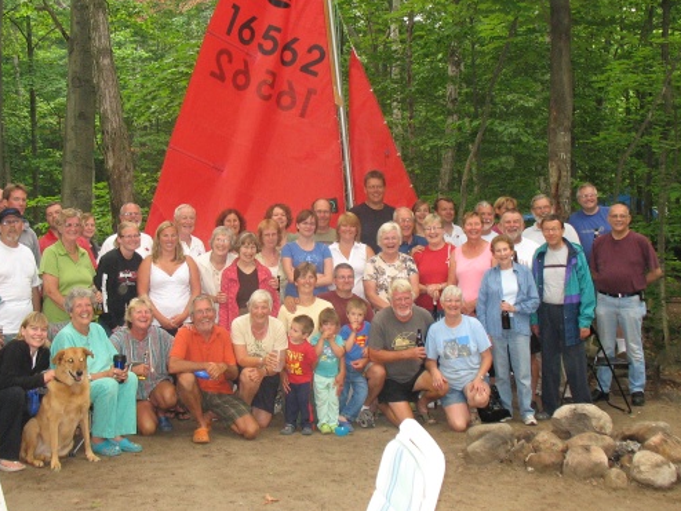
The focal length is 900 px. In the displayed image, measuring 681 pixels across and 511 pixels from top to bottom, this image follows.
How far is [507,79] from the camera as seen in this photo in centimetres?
1199

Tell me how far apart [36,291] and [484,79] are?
24.1 ft

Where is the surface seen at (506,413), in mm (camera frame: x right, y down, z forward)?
(1216, 1161, 6631)

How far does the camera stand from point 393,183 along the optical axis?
832 centimetres

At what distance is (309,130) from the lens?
25.2ft

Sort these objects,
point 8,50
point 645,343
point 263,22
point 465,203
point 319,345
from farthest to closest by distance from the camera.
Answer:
point 8,50 → point 465,203 → point 645,343 → point 263,22 → point 319,345

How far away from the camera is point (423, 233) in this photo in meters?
7.33

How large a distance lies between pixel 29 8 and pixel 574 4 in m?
11.1

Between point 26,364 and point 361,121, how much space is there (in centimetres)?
395

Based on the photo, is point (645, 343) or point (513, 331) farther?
point (645, 343)

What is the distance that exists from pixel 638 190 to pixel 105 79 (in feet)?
23.3

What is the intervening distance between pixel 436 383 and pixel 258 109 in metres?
2.89

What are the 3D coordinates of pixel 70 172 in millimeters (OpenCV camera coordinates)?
(-3219, -988, 10606)

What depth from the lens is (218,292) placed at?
662 centimetres

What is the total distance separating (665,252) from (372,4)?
21.2 ft

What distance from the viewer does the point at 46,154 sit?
20.4 meters

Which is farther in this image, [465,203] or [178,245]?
[465,203]

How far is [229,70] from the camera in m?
7.71

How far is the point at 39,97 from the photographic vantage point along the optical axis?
20567 millimetres

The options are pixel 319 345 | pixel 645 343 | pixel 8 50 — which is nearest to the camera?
pixel 319 345

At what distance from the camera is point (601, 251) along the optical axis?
703 cm

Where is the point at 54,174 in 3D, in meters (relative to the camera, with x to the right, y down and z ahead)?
(-6.71, -1.91, 20.81)

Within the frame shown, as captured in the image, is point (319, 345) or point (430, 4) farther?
point (430, 4)
